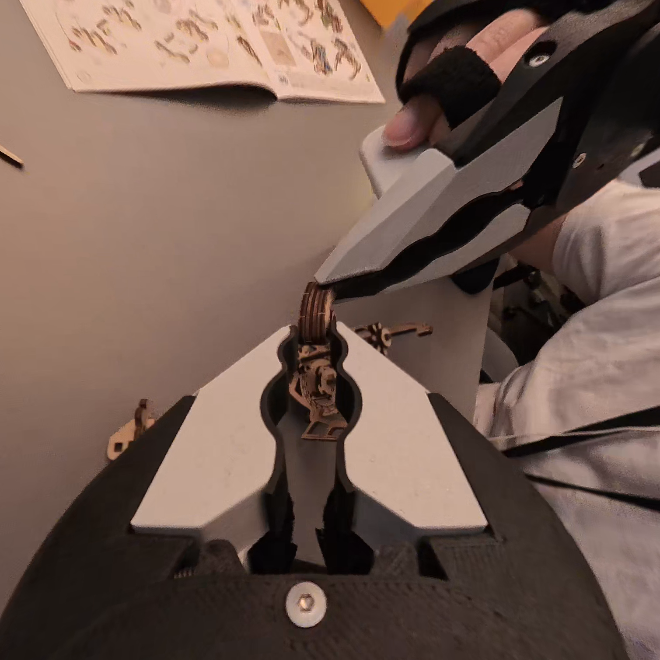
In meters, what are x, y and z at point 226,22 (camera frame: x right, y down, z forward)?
(-0.073, -0.213, 0.264)

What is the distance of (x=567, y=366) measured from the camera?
38.4 cm

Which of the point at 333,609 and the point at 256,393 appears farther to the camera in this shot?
the point at 256,393

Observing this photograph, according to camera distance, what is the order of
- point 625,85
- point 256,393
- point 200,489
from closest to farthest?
point 200,489 → point 256,393 → point 625,85

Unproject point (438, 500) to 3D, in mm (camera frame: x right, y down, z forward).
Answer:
(21, 33, 66)

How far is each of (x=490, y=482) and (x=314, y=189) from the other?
10.59 inches

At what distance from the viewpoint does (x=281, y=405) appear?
10.5cm

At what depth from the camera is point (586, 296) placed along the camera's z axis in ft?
1.376

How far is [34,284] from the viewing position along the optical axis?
0.517 ft

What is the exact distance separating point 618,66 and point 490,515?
0.149 meters

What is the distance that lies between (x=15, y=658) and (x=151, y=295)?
0.167m

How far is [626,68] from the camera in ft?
0.417

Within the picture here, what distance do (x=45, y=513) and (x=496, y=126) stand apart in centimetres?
22.2

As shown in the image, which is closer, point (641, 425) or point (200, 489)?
point (200, 489)

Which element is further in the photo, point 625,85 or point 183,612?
point 625,85

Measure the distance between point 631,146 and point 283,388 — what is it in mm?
185

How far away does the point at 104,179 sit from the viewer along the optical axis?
0.192 meters

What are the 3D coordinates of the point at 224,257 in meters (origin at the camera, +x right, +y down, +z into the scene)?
(-0.067, -0.044, 0.224)

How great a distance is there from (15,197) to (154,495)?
175 millimetres

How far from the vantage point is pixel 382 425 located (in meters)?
0.084

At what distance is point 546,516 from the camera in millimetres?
64

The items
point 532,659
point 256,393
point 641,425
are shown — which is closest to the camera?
point 532,659

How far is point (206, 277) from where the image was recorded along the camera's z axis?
21.2 centimetres
